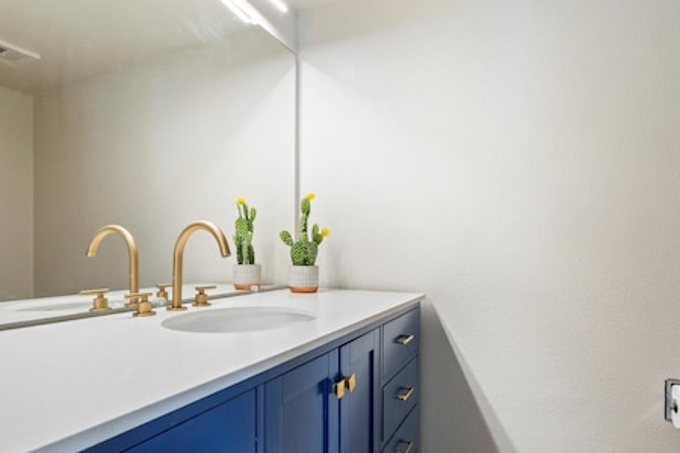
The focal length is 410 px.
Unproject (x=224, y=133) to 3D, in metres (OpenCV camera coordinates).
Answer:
(-0.46, -0.37, 1.63)

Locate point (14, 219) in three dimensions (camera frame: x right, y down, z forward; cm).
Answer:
(-72, -1, 87)

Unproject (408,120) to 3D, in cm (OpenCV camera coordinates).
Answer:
(27, -43, 172)

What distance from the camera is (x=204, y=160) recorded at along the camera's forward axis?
1.51 m

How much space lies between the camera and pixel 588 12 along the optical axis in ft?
4.85

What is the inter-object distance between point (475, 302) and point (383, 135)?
0.77 metres

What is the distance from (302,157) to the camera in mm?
1927

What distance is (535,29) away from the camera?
1542 millimetres

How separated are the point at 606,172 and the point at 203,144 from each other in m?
1.39

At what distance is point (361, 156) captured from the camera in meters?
1.81

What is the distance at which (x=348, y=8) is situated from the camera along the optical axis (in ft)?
6.18

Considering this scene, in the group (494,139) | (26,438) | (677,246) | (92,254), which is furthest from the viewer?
(494,139)

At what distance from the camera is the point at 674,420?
4.00 feet

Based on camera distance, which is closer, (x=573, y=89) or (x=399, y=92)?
(x=573, y=89)

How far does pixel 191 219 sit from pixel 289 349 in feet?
2.68

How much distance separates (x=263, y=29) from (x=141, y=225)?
42.1 inches

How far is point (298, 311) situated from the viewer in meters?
1.30

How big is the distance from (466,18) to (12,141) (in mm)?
1551

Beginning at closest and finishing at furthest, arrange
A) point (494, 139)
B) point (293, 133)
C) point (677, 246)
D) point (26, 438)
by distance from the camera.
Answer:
1. point (26, 438)
2. point (677, 246)
3. point (494, 139)
4. point (293, 133)

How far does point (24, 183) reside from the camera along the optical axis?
35.2 inches

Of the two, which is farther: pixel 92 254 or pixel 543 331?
pixel 543 331

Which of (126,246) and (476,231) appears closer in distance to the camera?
(126,246)

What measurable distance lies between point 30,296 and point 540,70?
1.71 m
